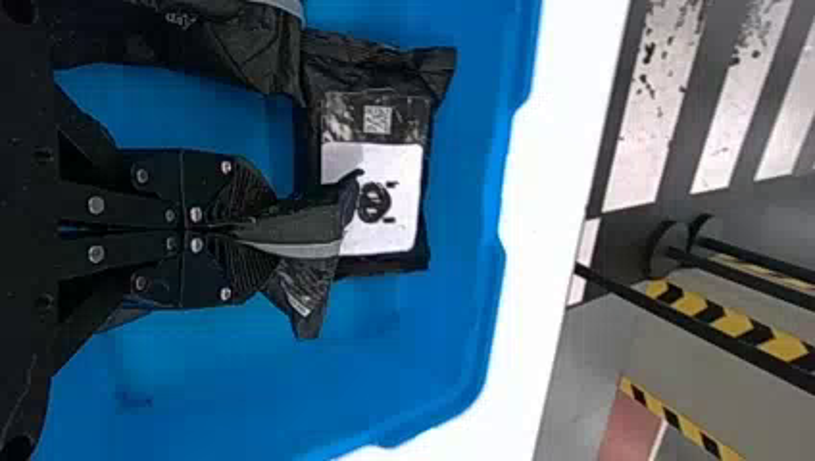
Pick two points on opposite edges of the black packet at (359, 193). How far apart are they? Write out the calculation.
Physical span ≈ 12.9 cm
Edges: (349, 275), (380, 44)
Span in the image = √((380 - 349)² + (275 - 44)²) = 233 px
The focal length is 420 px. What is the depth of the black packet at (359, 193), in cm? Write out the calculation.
Depth = focal length · physical span / span in the image = 420 · 12.9 / 233 = 23.3 cm
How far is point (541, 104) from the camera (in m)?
0.319
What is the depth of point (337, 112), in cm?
20.6
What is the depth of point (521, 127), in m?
0.316
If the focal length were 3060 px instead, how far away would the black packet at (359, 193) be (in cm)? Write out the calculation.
Depth = focal length · physical span / span in the image = 3060 · 12.9 / 233 = 169.4 cm
